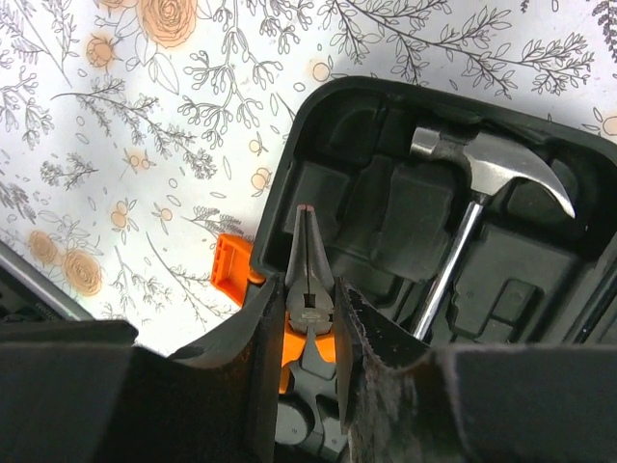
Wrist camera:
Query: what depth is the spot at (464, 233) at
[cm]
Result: 16.9 cm
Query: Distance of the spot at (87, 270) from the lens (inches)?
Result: 11.4 in
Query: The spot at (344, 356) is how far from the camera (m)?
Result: 0.112 m
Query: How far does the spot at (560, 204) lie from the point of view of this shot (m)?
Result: 0.152 m
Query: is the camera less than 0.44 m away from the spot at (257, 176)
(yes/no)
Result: yes
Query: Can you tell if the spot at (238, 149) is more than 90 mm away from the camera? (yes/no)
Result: yes
